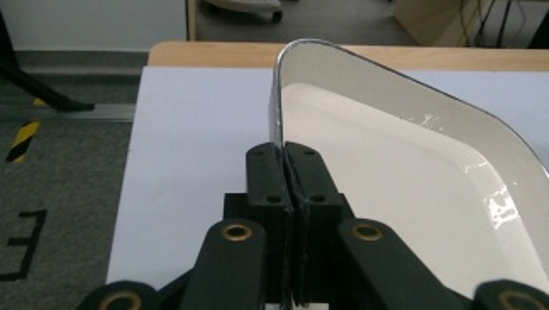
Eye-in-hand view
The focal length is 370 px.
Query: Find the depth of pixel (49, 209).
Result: 93.2 centimeters
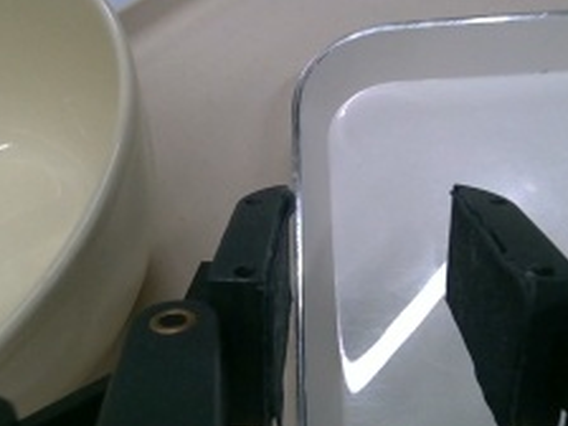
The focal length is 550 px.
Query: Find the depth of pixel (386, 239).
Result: 14.9 centimeters
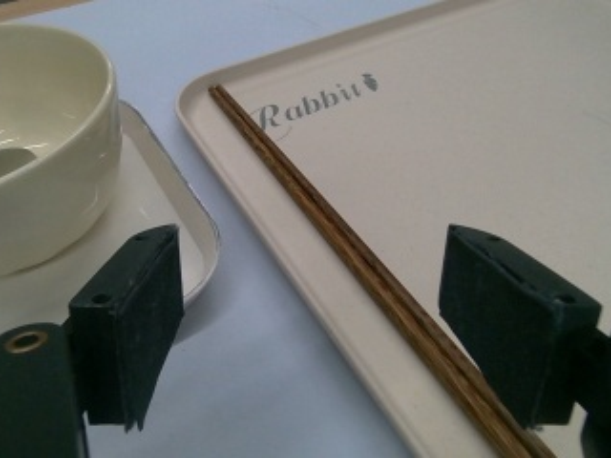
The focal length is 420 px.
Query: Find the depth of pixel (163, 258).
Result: 8.5 centimeters
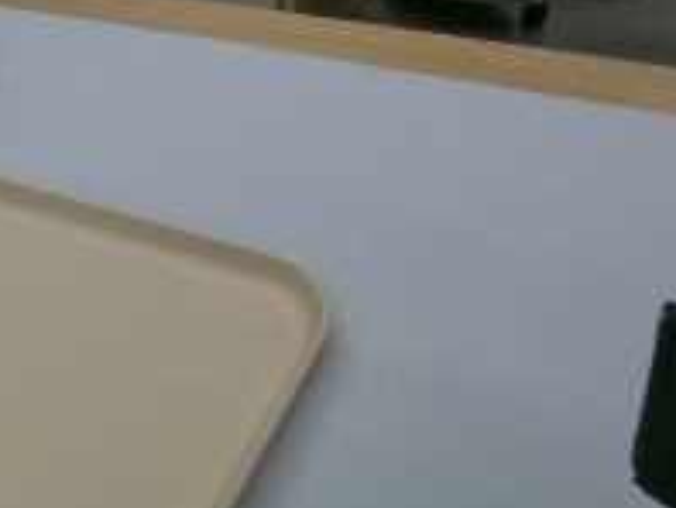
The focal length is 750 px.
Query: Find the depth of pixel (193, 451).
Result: 22.8 centimeters
